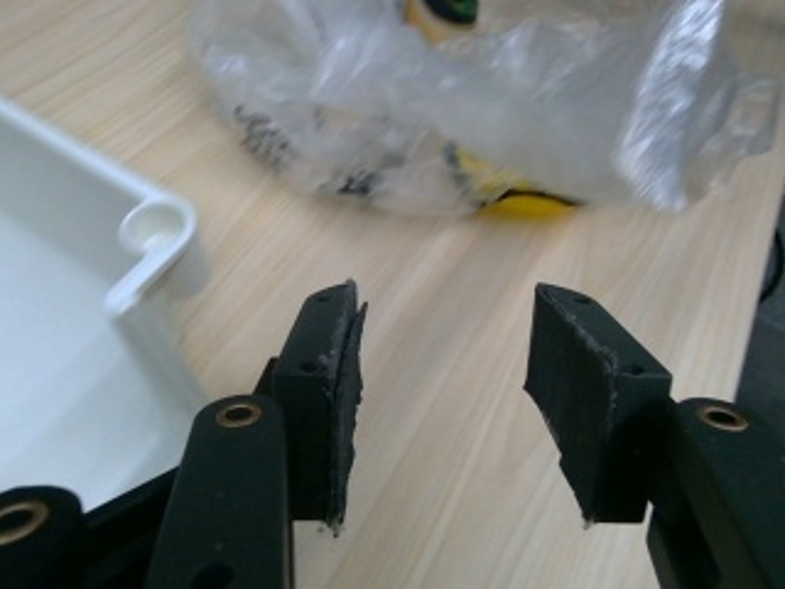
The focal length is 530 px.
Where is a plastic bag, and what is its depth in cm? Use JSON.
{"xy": [589, 101], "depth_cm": 23.0}
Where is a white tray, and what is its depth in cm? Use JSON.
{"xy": [40, 388], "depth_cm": 19.6}
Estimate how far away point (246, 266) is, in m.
0.23
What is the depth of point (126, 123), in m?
0.27
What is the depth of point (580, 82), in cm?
23.1
